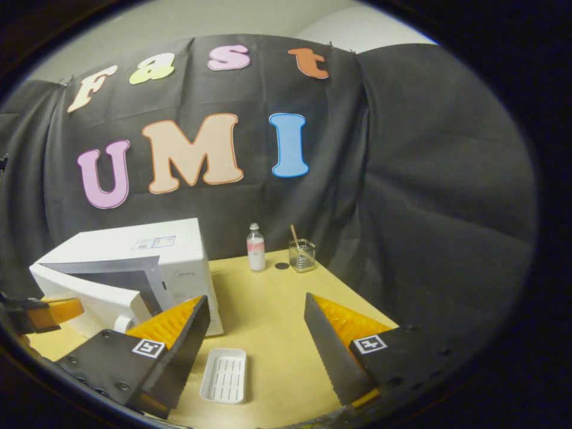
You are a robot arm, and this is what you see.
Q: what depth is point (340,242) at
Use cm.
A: Somewhere near 94.1 cm.
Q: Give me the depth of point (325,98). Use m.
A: It's about 0.691 m away.
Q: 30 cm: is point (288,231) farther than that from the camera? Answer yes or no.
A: yes
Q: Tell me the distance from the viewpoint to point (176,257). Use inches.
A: 10.4 in, roughly.
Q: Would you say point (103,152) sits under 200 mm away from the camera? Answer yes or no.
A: no
